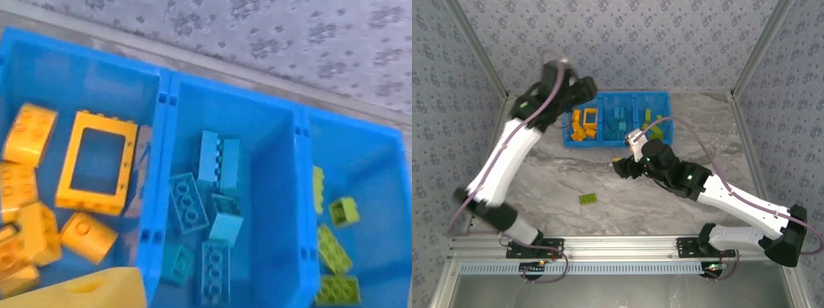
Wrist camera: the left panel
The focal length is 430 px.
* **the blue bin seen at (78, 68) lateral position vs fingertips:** Left 8 in.
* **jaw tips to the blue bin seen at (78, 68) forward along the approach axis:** 13 in.
